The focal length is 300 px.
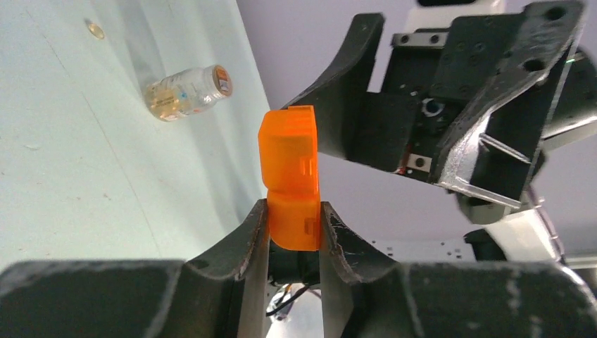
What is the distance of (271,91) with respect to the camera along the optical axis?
2.493 feet

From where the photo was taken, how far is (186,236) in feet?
1.237

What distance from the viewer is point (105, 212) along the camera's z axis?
0.284 meters

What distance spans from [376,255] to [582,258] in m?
0.870

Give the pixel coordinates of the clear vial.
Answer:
(186, 91)

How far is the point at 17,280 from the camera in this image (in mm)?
33

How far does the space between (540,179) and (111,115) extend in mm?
820

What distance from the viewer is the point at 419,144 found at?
0.195m

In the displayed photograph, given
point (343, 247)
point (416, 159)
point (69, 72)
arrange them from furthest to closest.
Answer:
point (69, 72) > point (416, 159) > point (343, 247)

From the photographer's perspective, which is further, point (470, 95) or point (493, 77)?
point (470, 95)

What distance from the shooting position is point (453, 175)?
11.2 centimetres

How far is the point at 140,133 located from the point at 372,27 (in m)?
0.274

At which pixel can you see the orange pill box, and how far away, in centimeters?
(288,176), 11.9 centimeters

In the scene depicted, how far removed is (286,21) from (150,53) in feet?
1.334

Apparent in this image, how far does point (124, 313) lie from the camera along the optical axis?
31 millimetres

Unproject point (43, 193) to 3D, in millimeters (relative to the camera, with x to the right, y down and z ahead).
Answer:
(-205, 19, 239)

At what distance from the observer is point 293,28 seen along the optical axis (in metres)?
0.699

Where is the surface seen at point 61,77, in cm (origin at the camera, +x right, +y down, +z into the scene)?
(-21.5, -8.2, 26.9)

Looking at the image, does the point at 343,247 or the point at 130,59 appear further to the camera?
the point at 130,59
